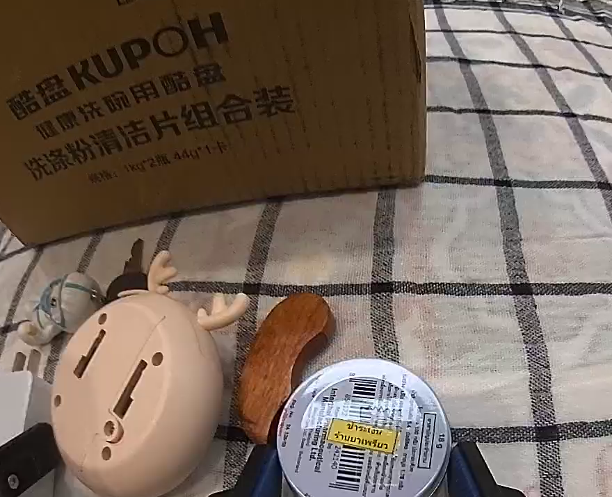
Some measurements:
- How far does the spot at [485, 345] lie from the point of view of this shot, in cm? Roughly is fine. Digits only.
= 13
